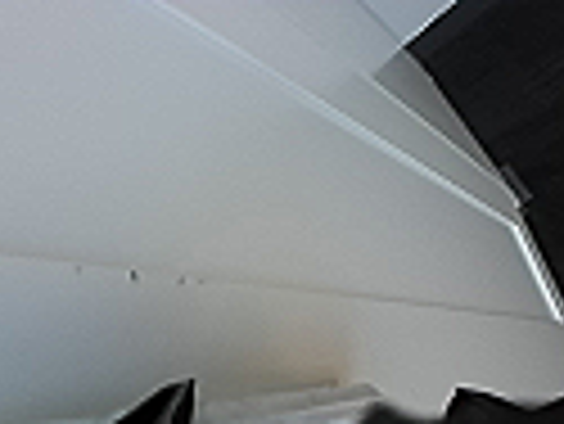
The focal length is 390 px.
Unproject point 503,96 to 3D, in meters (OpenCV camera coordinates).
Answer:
(0.536, -0.280, 0.996)

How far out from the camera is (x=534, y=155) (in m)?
0.92

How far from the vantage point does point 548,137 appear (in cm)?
91.1

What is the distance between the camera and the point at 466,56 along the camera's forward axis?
1.08 metres

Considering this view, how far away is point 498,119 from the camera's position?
99.5 cm

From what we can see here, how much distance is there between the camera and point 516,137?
0.96 m

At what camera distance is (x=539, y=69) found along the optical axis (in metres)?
0.95

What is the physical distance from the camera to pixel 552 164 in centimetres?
89.5

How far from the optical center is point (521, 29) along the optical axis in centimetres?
99.8

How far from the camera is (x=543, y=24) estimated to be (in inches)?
37.91
